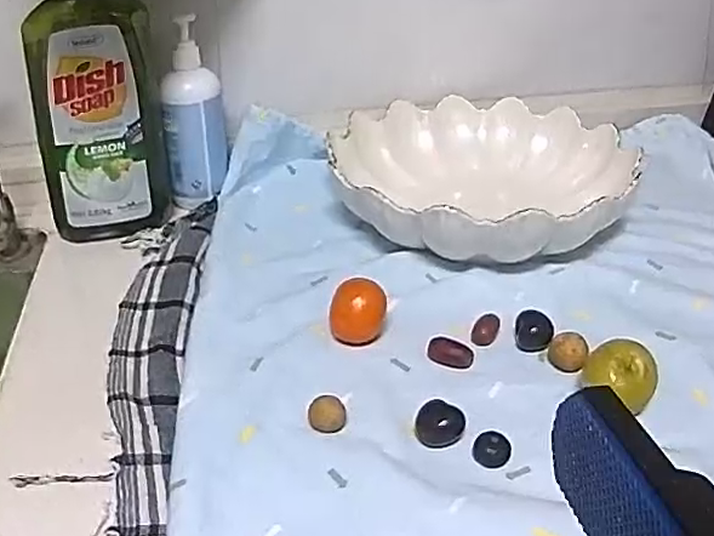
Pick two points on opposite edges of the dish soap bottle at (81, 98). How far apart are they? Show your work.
Actual size ≈ 10.1 cm
Edges: (35, 105), (149, 89)
Apparent size = √((149 - 35)² + (105 - 89)²) = 115 px
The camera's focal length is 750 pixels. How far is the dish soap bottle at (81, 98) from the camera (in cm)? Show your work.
Depth = focal length × actual size / apparent size = 750 × 10.1 / 115 = 65.9 cm
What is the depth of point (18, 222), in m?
0.735
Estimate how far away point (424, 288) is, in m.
0.557
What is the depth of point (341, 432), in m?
0.420
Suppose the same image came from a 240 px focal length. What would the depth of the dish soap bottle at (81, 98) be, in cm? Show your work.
Depth = focal length × actual size / apparent size = 240 × 10.1 / 115 = 21.1 cm
